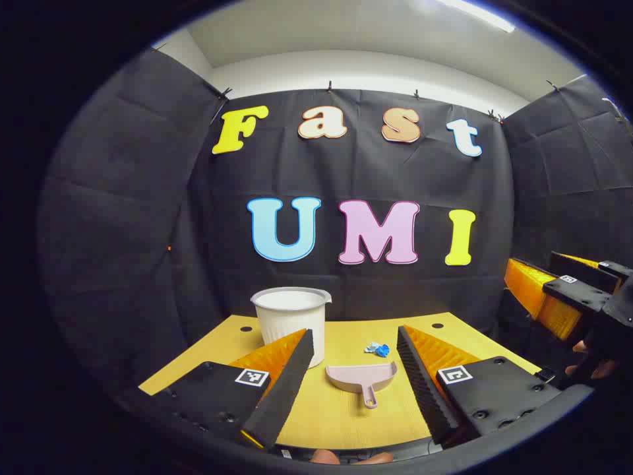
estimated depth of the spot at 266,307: 51.5 cm
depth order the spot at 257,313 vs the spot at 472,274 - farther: The spot at 472,274
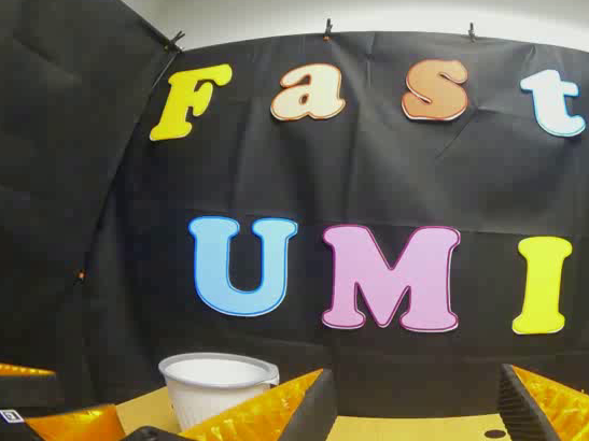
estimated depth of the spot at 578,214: 70.8 cm
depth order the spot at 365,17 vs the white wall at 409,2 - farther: The white wall at 409,2
